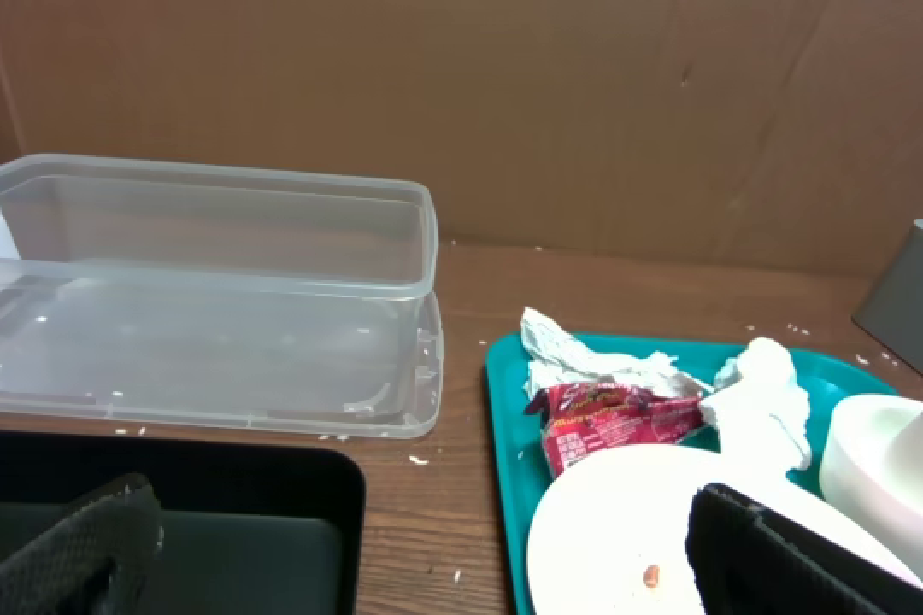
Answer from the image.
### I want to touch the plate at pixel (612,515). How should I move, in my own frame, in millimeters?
98mm right / 150mm down / 140mm forward.

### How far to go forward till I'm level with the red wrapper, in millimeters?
~200mm.

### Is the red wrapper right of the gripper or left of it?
Right.

